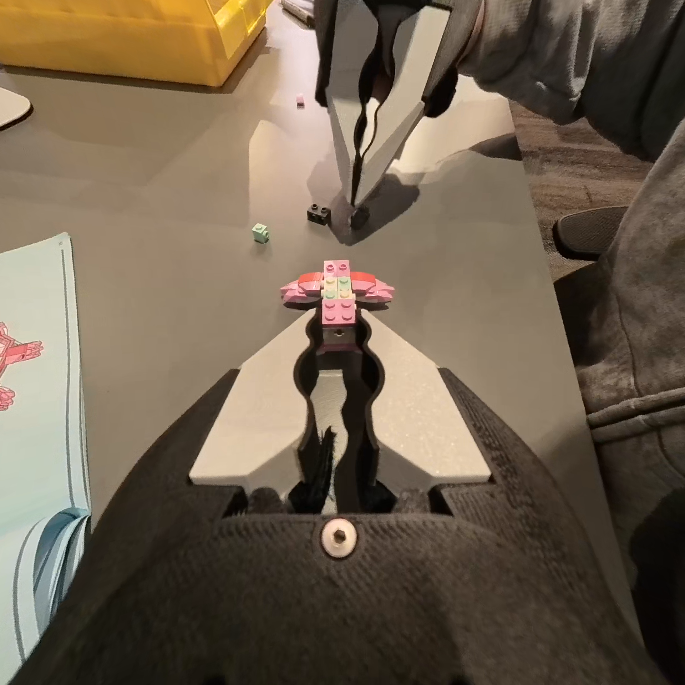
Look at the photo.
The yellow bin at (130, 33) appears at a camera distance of 29 centimetres.
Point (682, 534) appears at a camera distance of 12 centimetres.
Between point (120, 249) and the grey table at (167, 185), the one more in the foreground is point (120, 249).
